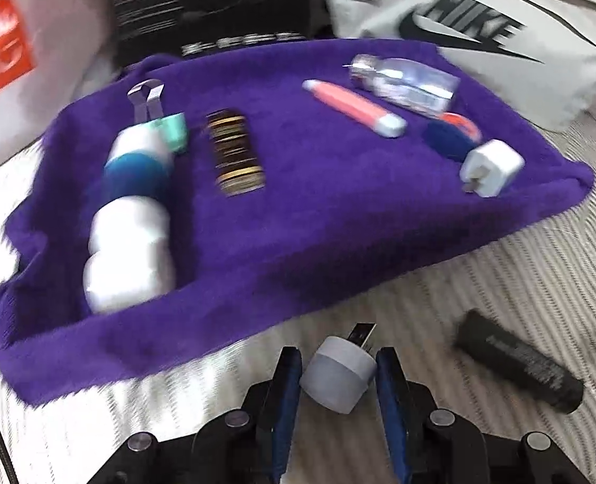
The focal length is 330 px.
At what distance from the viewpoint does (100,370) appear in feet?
0.353

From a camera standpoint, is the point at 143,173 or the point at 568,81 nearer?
the point at 143,173

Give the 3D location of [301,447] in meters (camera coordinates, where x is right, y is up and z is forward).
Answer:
(-0.001, -0.078, 0.106)

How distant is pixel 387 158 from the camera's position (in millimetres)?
194

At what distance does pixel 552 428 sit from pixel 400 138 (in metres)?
0.199

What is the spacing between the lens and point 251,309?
117mm

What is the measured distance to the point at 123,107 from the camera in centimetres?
20.5

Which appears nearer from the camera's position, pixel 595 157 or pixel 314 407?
pixel 314 407

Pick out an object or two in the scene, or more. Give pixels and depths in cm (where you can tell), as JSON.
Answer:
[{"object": "dark gold-printed tube", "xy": [234, 155], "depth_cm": 17.9}, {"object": "white charger", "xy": [492, 167], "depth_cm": 16.2}, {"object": "teal binder clip", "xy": [169, 125]}, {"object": "pink pen-like tube", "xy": [354, 109], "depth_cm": 21.2}, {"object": "small white cap-shaped plug", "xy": [340, 375], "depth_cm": 10.2}, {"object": "purple towel", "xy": [290, 202], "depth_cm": 17.1}]

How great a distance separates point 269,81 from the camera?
0.240 metres

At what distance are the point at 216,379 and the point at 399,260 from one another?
0.299 feet

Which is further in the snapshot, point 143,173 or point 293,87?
point 293,87

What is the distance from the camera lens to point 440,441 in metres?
0.063

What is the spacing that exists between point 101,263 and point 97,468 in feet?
0.293

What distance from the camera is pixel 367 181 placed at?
0.181 meters

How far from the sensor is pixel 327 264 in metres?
0.115

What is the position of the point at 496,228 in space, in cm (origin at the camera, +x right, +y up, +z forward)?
(10.3, 0.9, 14.6)

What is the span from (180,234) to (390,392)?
0.405 feet
